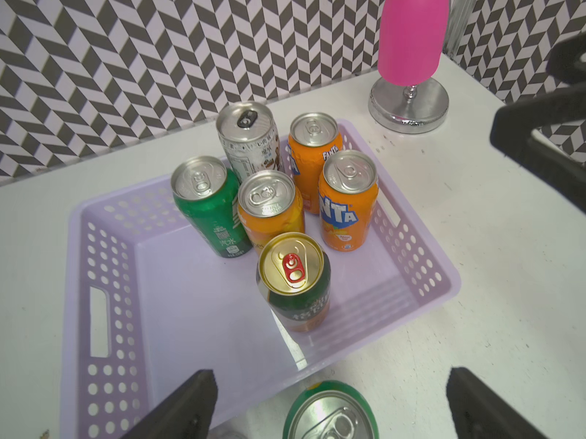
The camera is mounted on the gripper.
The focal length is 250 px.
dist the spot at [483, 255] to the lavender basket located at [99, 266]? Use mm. 469 millimeters
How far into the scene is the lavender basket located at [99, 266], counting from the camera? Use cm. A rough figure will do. 29 centimeters
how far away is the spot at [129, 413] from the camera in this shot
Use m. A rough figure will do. 0.24 meters
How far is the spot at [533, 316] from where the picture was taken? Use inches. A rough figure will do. 10 inches
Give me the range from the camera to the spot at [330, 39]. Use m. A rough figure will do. 0.50 meters
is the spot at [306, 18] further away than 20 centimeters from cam Yes
